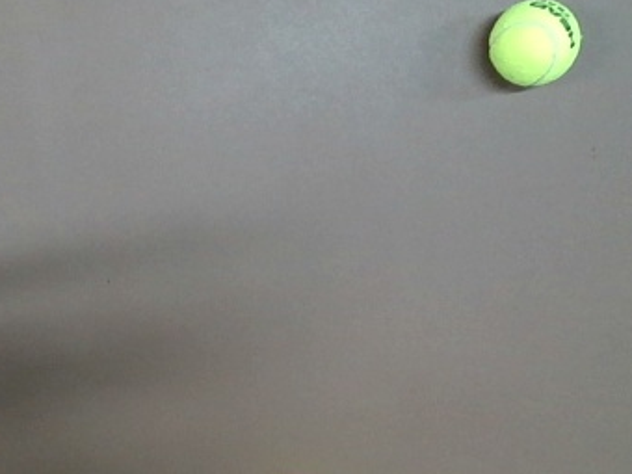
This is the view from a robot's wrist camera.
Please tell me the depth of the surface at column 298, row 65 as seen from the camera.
about 23.6 inches
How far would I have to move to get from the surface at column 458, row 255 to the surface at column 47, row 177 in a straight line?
about 14.1 inches
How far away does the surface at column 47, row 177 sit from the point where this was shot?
about 23.2 inches
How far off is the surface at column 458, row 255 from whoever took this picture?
about 25.3 inches
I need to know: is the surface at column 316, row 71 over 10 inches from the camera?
yes
